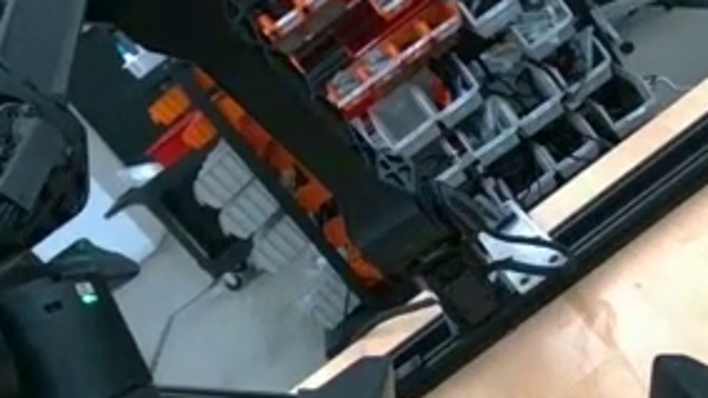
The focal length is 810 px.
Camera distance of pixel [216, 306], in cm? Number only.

453.4

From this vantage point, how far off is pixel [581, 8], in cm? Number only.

222.2

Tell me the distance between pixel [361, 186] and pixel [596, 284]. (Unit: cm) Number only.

20.5

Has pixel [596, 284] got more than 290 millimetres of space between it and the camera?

yes

